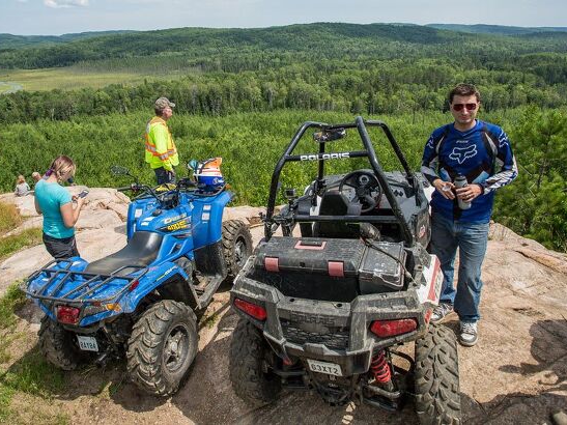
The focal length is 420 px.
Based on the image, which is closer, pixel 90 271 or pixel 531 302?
pixel 90 271

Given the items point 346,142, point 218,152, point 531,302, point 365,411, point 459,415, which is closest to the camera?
point 459,415

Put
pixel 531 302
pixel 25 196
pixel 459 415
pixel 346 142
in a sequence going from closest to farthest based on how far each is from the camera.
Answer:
pixel 459 415 → pixel 531 302 → pixel 25 196 → pixel 346 142

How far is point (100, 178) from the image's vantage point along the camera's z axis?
2457cm

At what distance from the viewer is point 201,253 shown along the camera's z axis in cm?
519

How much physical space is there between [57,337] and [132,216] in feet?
5.07

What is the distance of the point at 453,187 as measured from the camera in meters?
3.65

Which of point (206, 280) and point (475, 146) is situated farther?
point (206, 280)

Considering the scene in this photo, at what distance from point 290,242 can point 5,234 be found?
318 inches

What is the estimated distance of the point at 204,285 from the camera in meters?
5.00

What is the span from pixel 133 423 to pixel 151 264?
1.42m

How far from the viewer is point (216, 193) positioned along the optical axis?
5.38 m

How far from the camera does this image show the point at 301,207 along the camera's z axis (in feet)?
14.1

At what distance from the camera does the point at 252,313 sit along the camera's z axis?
113 inches

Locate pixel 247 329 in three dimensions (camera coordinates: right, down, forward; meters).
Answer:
(-0.28, 0.90, 3.28)

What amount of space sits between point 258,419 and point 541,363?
2472 mm

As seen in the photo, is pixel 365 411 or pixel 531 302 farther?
pixel 531 302

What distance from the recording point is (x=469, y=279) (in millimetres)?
3922

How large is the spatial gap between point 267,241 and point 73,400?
2.56 m

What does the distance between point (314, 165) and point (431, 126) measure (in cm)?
4297

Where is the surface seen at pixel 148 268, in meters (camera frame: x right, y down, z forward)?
(-1.27, 0.53, 3.94)

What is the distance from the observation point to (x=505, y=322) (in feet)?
14.2

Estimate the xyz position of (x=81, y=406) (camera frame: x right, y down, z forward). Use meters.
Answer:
(-1.90, 1.82, 3.90)
